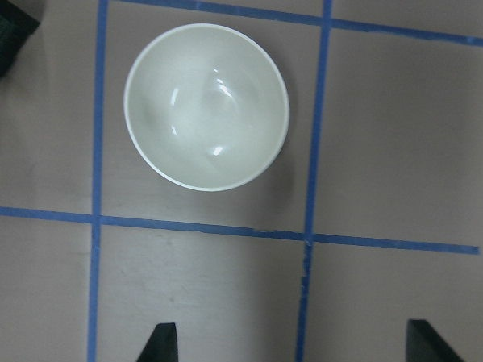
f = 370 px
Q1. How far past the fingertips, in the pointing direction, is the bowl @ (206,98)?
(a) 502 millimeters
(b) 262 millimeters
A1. (b) 262 millimeters

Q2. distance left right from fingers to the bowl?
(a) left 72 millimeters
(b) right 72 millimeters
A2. (a) left 72 millimeters

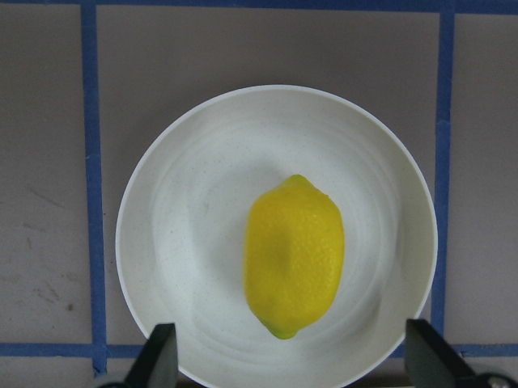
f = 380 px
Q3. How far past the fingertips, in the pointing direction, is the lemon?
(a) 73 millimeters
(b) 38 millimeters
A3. (b) 38 millimeters

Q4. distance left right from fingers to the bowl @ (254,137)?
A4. Left 16 millimeters.

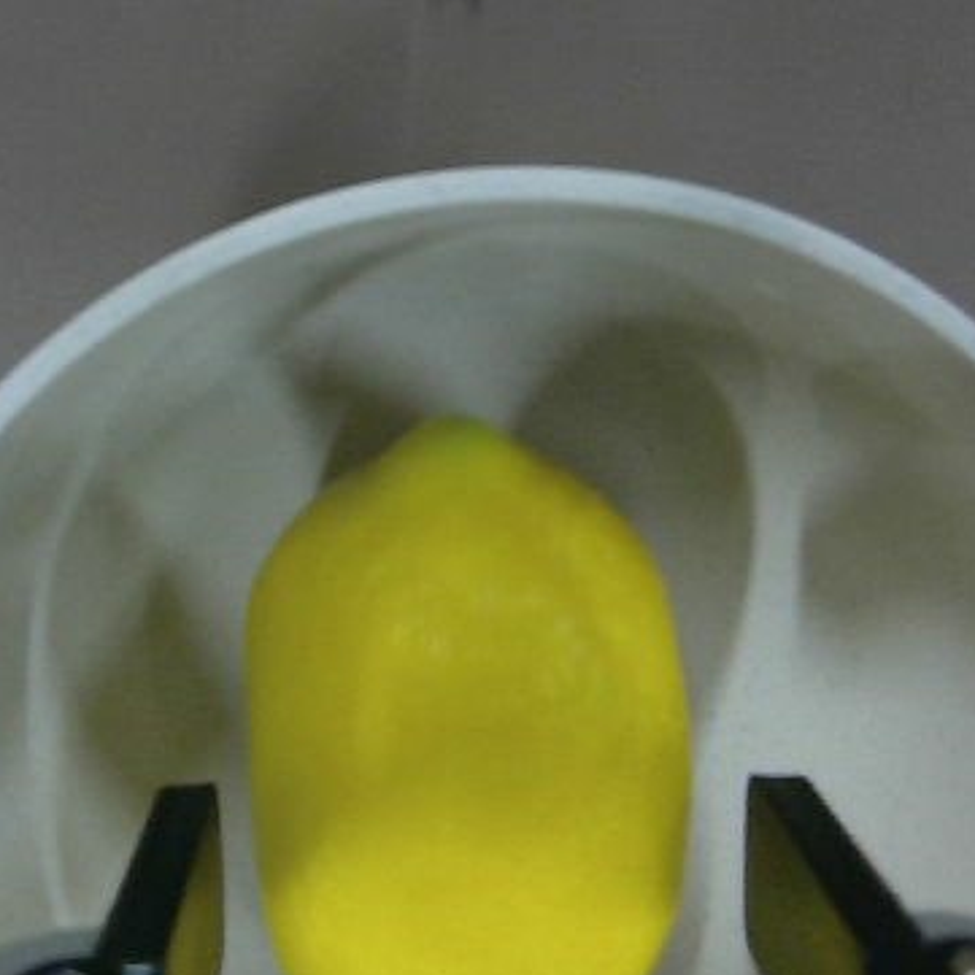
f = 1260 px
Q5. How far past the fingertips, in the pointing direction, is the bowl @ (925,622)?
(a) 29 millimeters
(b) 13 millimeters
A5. (b) 13 millimeters

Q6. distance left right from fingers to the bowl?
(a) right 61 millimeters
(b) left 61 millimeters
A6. (a) right 61 millimeters

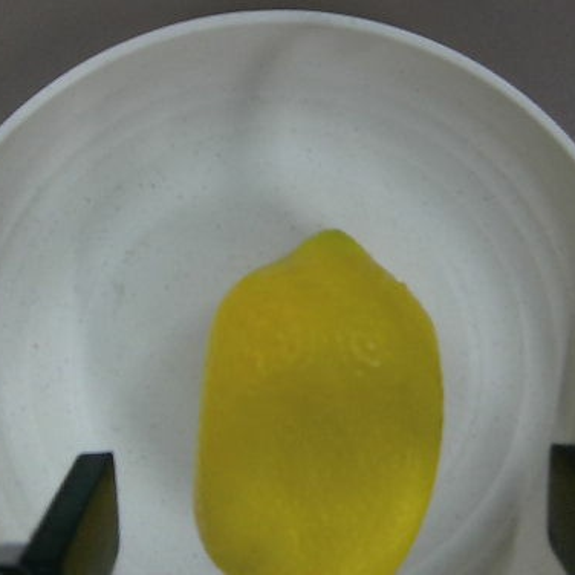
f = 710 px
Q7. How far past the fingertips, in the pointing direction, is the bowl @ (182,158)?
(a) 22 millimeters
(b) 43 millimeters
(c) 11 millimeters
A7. (b) 43 millimeters

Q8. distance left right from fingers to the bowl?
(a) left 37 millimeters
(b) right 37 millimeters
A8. (a) left 37 millimeters

